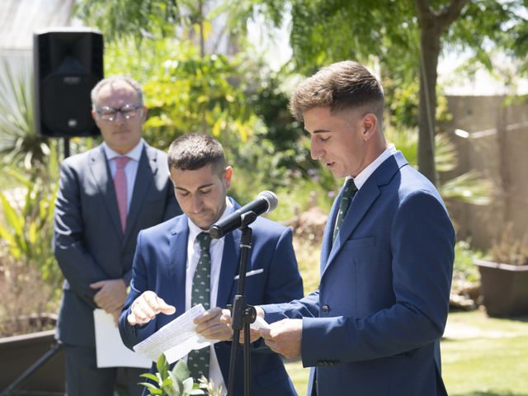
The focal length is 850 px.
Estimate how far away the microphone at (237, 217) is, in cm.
263.9
